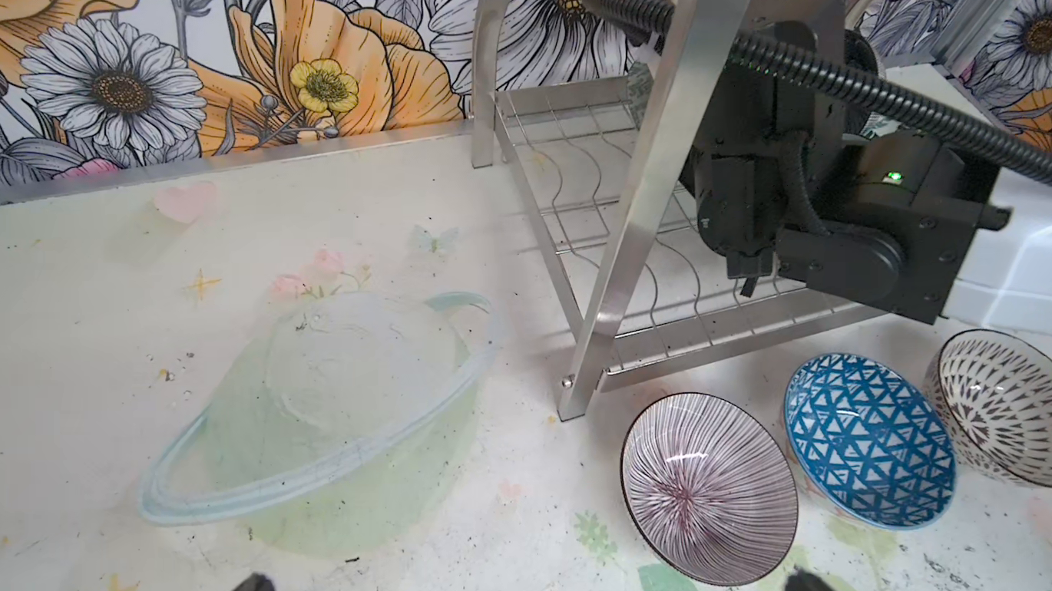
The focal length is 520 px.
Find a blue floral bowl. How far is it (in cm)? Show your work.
Location: (871, 444)
Endpoints: (823, 489), (918, 391)
Span in pixels = √((918 − 823)² + (489 − 391)²) = 136 px
Physical span ≈ 9.5 cm
Depth = focal length × physical span / span in pixels = 520 × 9.5 / 136 = 36.3 cm
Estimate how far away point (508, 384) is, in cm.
41.1
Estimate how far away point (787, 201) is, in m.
0.257
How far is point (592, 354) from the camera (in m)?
0.322
